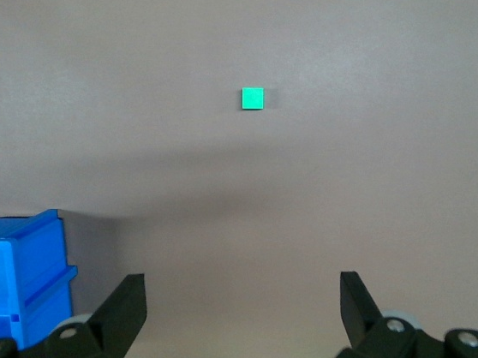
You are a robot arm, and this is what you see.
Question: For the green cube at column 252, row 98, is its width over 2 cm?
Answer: Yes.

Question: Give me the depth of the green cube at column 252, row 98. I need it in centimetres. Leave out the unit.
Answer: 56.3

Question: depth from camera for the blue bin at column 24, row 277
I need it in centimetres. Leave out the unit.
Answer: 53.1

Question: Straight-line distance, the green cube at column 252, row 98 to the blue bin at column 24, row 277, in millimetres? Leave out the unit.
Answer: 472

